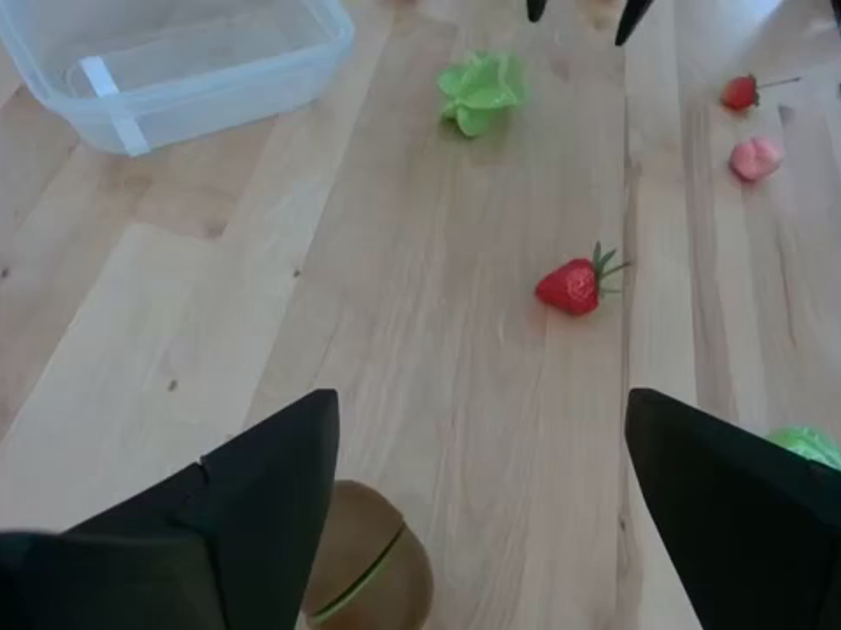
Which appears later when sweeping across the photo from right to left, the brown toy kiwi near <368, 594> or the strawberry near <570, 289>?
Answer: the brown toy kiwi
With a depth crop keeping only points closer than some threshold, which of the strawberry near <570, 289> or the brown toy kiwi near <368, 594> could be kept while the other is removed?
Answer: the brown toy kiwi
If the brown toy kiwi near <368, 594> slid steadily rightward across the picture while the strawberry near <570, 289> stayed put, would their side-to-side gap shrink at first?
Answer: yes
